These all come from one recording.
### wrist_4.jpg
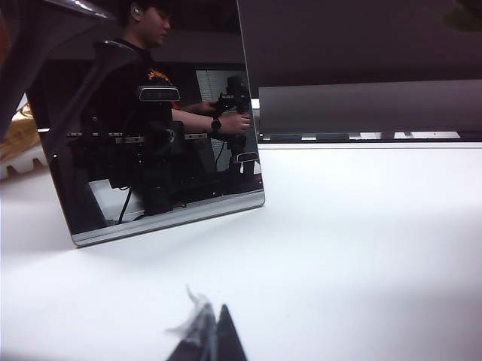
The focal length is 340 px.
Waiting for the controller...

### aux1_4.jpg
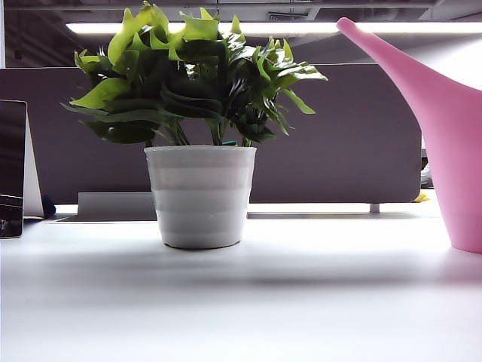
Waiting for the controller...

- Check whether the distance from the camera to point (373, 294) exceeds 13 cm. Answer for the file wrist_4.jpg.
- Yes
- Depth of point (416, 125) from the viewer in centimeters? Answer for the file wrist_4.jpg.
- 53.1 cm
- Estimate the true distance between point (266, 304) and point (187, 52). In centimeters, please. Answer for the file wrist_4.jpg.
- 22.6 cm
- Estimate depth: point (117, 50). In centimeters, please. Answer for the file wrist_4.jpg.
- 29.3 cm
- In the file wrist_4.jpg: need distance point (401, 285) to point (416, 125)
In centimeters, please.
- 34.6 cm
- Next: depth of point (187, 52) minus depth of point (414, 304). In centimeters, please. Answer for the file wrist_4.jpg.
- 6.1 cm
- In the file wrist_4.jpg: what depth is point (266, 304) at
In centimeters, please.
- 25.6 cm
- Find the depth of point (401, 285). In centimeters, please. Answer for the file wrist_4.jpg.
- 26.3 cm
